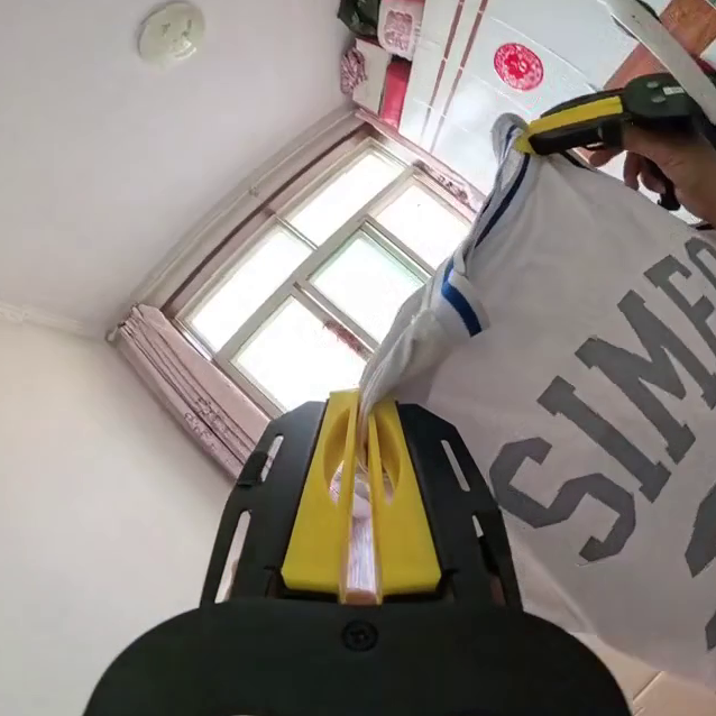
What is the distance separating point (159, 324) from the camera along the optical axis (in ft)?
7.453

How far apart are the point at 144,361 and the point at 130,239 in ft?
3.236

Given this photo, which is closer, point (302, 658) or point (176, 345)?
point (302, 658)

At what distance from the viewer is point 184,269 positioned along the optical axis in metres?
2.431

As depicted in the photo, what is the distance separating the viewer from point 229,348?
8.516 feet

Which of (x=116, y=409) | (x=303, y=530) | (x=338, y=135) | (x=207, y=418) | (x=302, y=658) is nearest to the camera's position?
(x=302, y=658)

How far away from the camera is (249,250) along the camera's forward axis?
2.710 m

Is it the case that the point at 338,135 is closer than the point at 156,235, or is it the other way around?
the point at 156,235

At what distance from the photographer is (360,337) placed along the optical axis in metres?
2.617

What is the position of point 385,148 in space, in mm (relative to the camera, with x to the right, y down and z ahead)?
(286, -2127, 2842)

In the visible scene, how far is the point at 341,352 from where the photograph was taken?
2665 mm

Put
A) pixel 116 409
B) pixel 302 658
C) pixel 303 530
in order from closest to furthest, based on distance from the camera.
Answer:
pixel 302 658 → pixel 303 530 → pixel 116 409

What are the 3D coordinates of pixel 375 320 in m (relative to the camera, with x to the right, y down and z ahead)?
(0.150, -0.325, 2.709)

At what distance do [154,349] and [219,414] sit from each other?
80.0 cm

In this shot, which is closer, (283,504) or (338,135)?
(283,504)

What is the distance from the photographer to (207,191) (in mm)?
2057

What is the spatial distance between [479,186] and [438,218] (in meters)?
0.610

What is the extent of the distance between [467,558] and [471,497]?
1.9cm

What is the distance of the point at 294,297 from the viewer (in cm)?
267.3

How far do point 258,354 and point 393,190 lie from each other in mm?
1958

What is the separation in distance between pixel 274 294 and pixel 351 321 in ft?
2.307

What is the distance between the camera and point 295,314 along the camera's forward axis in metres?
2.692

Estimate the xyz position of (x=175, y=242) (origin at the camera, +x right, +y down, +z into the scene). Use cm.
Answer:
(-145.9, -96.3, 222.9)
